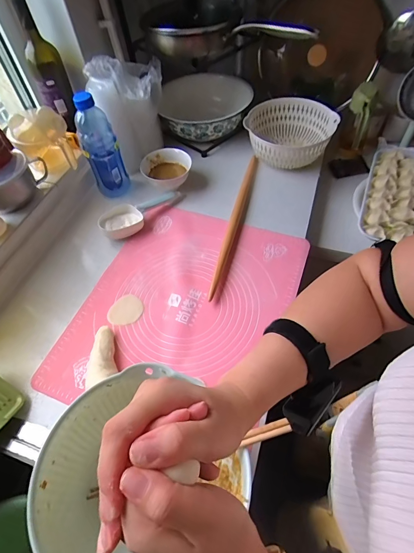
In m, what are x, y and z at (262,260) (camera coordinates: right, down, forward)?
(0.123, -0.034, 0.712)

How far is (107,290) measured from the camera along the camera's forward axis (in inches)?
27.14

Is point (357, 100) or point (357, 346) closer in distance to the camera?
point (357, 346)

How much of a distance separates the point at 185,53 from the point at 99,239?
0.527 metres

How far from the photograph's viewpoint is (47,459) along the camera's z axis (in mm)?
405

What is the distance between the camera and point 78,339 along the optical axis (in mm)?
629

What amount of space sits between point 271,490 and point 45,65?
126.0 cm

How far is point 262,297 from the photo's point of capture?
66.1 cm

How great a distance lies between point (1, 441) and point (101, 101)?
0.729m

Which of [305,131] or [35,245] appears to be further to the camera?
[305,131]

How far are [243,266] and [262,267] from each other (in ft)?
0.134

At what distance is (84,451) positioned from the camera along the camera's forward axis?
0.462m

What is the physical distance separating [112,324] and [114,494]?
1.528 feet

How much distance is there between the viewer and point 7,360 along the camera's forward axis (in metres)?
0.637

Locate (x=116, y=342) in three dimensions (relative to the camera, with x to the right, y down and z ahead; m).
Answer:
(-0.172, 0.125, 0.618)

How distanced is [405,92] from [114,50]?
720mm

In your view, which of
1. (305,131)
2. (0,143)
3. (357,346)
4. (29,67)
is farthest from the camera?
(305,131)

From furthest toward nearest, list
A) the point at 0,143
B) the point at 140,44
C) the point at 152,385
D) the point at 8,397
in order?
the point at 140,44 → the point at 0,143 → the point at 8,397 → the point at 152,385

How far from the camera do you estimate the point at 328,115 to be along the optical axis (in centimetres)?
86.2

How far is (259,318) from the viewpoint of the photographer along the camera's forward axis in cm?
63.2

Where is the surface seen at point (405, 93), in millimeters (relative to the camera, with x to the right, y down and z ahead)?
(476, -438, 780)

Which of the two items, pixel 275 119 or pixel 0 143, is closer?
pixel 0 143

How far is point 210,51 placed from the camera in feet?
2.557
